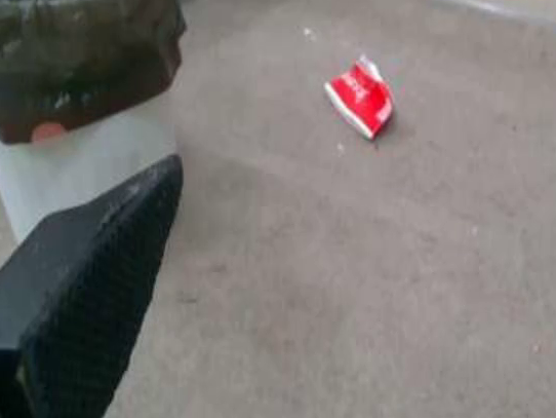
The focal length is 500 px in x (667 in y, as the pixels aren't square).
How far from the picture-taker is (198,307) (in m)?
0.62

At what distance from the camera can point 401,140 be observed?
889 mm

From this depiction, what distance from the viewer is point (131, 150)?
0.63 meters

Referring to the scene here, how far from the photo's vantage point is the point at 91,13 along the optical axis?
51.7 centimetres

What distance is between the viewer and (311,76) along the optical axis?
1.08m

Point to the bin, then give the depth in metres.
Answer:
(52,51), 0.514 metres

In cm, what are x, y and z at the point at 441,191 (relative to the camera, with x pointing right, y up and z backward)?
(26.4, 2.0, -78.1)

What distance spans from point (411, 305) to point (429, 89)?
53.0 centimetres

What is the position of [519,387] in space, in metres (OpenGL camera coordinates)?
(0.263, -0.148, -0.522)

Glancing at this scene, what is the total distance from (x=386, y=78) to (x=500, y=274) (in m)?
0.52

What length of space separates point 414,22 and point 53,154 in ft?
3.35

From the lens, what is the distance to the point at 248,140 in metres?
0.89

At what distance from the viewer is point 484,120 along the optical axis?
938 mm

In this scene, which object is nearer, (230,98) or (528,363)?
(528,363)

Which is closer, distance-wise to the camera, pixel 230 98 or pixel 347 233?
pixel 347 233

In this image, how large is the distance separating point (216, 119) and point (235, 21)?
1.416 ft

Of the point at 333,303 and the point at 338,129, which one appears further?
the point at 338,129

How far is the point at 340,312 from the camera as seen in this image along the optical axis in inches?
24.03
